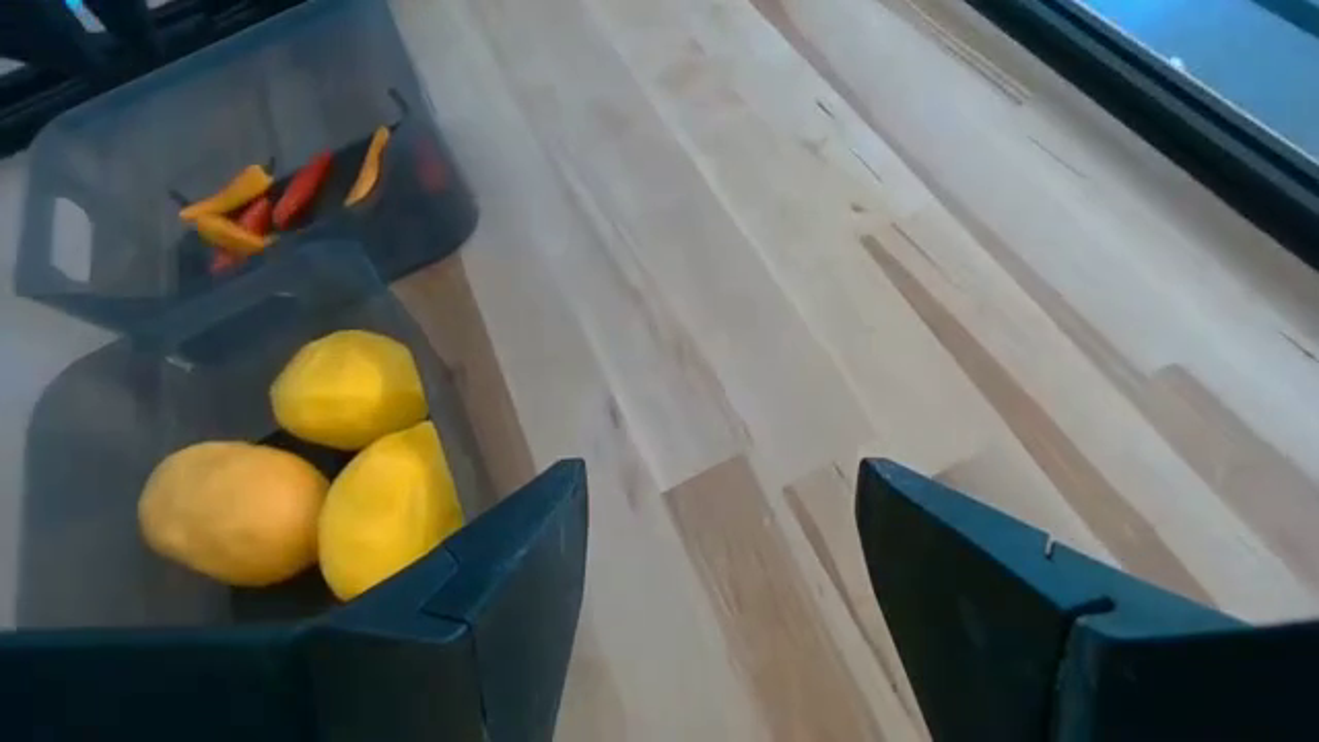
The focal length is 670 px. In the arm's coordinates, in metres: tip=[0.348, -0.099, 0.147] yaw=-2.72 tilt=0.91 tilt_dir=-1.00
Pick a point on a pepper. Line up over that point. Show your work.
Pepper: at (303, 184)
Where the gripper would land: (787, 641)
Offset right in the picture ~ -0.257 m
Offset up in the picture ~ 0.257 m
Picture right, in the arm's axes = (cos(yaw), sin(yaw)) = (cos(-2.72), sin(-2.72)) = (-0.912, -0.409)
Picture up, in the arm's axes = (-sin(yaw), cos(yaw)) = (0.409, -0.912)
Move = offset right * picture right + offset up * picture up = -0.257 * (-0.912, -0.409) + 0.257 * (0.409, -0.912) = (0.339, -0.129) m
Goal = tip + move = (0.348, -0.099) + (0.339, -0.129) = (0.687, -0.228) m
Length of the move = sqrt(0.339**2 + (-0.129)**2) = 0.363 m
Lined up already (within 0.02 m)? 0.363 >= 0.02, so no
